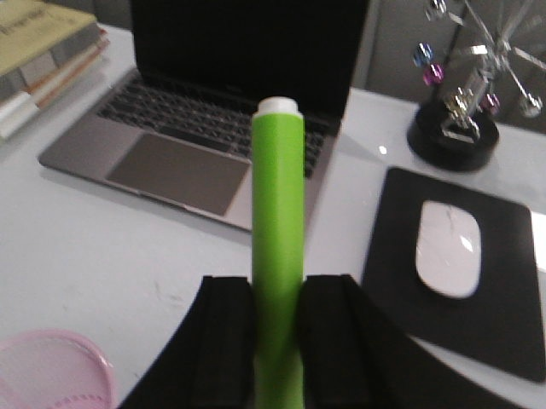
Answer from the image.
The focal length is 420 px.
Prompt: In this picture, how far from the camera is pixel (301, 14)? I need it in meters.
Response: The camera is 0.492 m from pixel (301, 14).

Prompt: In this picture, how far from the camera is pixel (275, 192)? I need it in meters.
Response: The camera is 0.111 m from pixel (275, 192).

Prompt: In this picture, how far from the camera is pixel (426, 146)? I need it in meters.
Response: The camera is 0.519 m from pixel (426, 146).

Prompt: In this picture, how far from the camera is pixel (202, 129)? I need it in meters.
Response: The camera is 0.522 m from pixel (202, 129).

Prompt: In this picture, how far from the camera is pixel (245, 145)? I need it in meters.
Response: The camera is 0.509 m from pixel (245, 145).

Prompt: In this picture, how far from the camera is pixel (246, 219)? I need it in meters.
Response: The camera is 0.432 m from pixel (246, 219).

